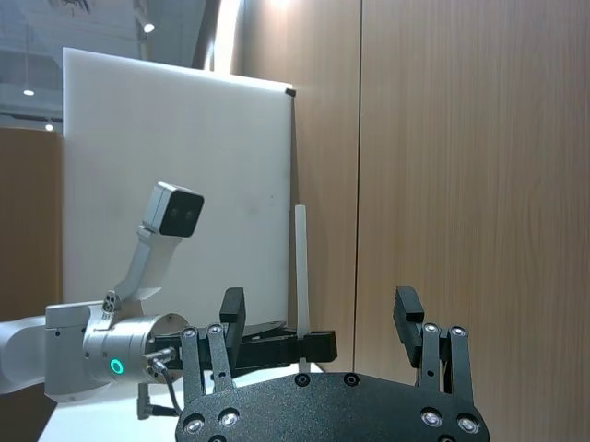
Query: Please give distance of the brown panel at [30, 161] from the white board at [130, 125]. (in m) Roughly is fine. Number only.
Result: 0.21
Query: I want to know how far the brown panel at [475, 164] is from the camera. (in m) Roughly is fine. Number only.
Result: 0.41
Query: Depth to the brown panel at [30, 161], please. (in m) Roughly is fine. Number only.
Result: 0.73
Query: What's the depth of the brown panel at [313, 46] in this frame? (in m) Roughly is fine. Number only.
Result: 0.82
